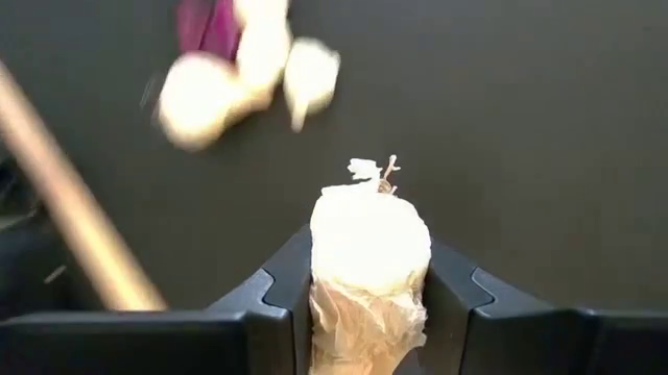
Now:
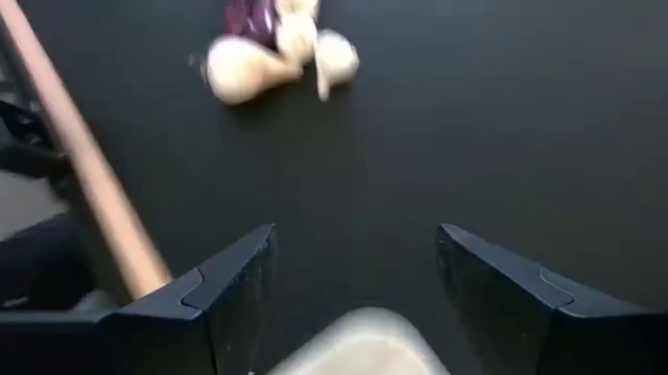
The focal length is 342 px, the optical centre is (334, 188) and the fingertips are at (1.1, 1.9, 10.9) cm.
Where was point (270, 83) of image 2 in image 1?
[236, 119]
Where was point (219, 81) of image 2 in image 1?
[176, 130]
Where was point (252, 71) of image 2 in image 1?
[212, 113]
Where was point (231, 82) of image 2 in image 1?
[190, 129]
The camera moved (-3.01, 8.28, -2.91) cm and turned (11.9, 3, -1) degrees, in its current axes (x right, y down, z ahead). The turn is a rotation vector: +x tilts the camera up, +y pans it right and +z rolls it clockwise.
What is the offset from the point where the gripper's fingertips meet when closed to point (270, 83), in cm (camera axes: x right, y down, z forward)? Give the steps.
Match in image 1: (236, 119)
Lens distortion: small
With the camera's turn undone = (236, 119) rotated by (-11.9, -3, 1) degrees = (219, 189)
Parallax in y = 189 - 83 = 106 px
Pixels from centre = 189 - 188 = 1 px
Depth = (focal length · move down - pixels from centre · move ahead) / parallax = (342 · 8.28 - 1 · (-2.91)) / 106 = (2831.76 - (-2.91)) / 106 = 2834.67 / 106 = 26.7 cm
Right of the camera = (x - centre x) · depth / focal length = (270 - 334) · 26.7 / 342 = -5.0 cm
Down from the camera = (y - centre y) · depth / focal length = (83 - 188) · 26.7 / 342 = -8.2 cm
Offset = (right, down, depth) - fingertips = (-5.0, -8.2, 26.7) - (1.1, 1.9, 10.9) = (-6.1, -10.1, 15.8) cm
Is that point where the fingertips would close? no
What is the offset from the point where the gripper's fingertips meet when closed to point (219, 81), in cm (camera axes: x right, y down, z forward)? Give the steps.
Match in image 1: (176, 130)
Lens distortion: small
With the camera's turn undone = (176, 130) rotated by (-11.9, -3, 1) degrees = (157, 198)
Parallax in y = 198 - 81 = 117 px
Pixels from centre = 198 - 188 = 10 px
Depth = (focal length · move down - pixels from centre · move ahead) / parallax = (342 · 8.28 - 10 · (-2.91)) / 117 = (2831.76 - (-29.1)) / 117 = 2860.86 / 117 = 24.5 cm
Right of the camera = (x - centre x) · depth / focal length = (219 - 334) · 24.5 / 342 = -8.2 cm
Down from the camera = (y - centre y) · depth / focal length = (81 - 188) · 24.5 / 342 = -7.7 cm
Offset = (right, down, depth) - fingertips = (-8.2, -7.7, 24.5) - (1.1, 1.9, 10.9) = (-9.3, -9.6, 13.6) cm
Is that point where the fingertips would close? no
